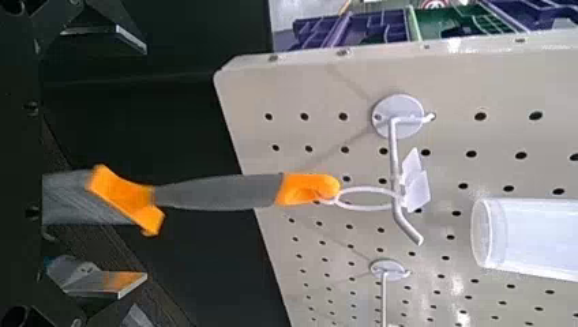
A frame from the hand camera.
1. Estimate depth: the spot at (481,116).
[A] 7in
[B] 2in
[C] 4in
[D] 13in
[A] 7in
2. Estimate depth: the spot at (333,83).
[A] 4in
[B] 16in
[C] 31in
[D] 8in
[D] 8in
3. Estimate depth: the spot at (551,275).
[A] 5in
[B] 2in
[A] 5in
